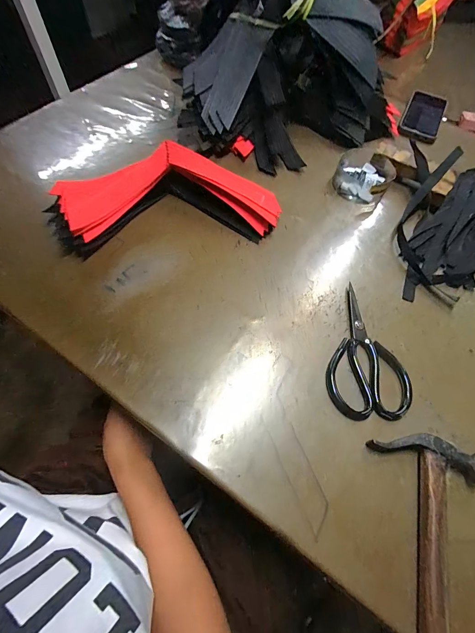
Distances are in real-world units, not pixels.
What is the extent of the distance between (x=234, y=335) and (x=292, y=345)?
8.0cm

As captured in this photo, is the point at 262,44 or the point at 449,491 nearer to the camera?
the point at 449,491

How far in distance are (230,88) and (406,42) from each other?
667 millimetres

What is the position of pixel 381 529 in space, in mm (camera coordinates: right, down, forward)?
(149, 221, 311)

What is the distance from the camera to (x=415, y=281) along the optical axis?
0.467 m

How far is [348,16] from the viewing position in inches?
20.87

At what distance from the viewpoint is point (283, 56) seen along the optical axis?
527mm

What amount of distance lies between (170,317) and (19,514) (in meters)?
0.255

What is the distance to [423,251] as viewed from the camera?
1.580 ft

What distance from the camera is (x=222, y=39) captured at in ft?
1.625

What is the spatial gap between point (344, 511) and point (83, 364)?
0.345 m

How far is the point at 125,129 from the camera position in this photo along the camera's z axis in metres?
0.626

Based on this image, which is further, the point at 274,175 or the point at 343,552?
the point at 274,175

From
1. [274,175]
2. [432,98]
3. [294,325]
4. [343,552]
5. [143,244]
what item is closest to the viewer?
[343,552]

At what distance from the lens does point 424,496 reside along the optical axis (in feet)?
1.030

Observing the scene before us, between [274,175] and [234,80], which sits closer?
[234,80]

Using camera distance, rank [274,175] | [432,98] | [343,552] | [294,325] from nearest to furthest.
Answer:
1. [343,552]
2. [294,325]
3. [274,175]
4. [432,98]

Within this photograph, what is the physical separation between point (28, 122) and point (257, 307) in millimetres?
583

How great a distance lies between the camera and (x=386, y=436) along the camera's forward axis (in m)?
0.358

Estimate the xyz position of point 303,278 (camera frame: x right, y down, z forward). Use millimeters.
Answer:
(100, -56, 461)

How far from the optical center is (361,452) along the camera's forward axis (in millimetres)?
347

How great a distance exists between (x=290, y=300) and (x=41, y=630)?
383 millimetres

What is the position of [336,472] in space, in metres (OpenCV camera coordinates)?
(0.110, 0.174, 0.335)
